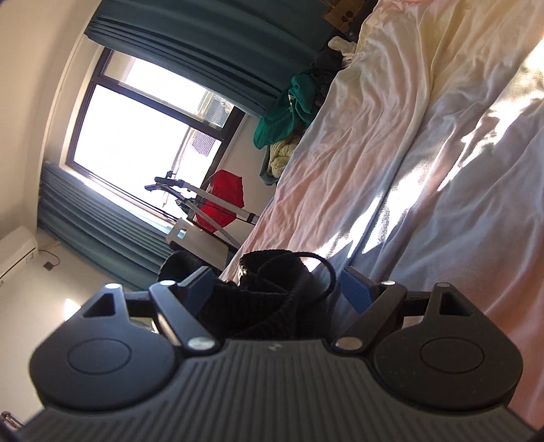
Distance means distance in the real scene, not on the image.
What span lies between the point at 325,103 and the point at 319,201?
0.272 metres

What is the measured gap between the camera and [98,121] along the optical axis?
1.696 m

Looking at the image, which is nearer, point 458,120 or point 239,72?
point 458,120

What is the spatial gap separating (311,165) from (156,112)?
168.8cm

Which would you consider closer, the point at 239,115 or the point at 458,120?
the point at 458,120

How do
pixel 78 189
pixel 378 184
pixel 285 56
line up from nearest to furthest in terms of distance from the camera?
pixel 378 184 < pixel 285 56 < pixel 78 189

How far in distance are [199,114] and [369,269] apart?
1820 millimetres

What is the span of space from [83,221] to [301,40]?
7.383 feet

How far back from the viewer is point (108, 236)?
5.890 feet

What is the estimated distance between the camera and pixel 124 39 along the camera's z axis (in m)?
1.238

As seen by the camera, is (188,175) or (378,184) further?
(188,175)

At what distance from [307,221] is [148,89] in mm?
1836

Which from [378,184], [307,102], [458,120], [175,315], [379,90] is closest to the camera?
[175,315]

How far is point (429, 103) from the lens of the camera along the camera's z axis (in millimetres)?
263

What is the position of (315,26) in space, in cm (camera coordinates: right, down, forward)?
(25.8, -124.1, 135.2)

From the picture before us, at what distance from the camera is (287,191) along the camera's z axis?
1.978ft

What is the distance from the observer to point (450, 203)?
18.0 centimetres

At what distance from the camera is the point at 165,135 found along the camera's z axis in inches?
71.13

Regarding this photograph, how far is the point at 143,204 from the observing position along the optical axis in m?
1.972

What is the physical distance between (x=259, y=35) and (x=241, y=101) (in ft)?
1.563

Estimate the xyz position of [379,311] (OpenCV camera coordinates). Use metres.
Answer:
(0.032, 0.032, 0.071)

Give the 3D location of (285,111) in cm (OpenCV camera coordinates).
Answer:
(4.9, -59.6, 143.9)

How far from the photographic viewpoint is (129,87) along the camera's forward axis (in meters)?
1.595
